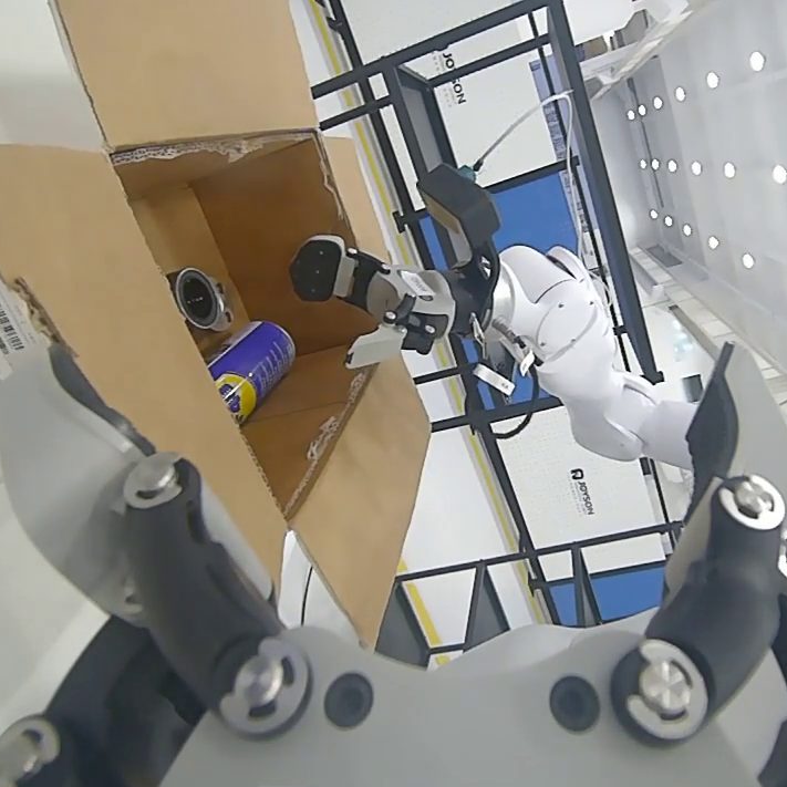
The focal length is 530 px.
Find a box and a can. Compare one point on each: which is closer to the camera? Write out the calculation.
Box: at (198, 63), depth ≈ 33.5 cm
Can: at (252, 364), depth ≈ 48.2 cm
Depths: 33.5 < 48.2
Closer to the camera: box
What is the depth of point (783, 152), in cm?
497.9
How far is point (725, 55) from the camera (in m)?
5.226
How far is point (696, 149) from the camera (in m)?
6.039
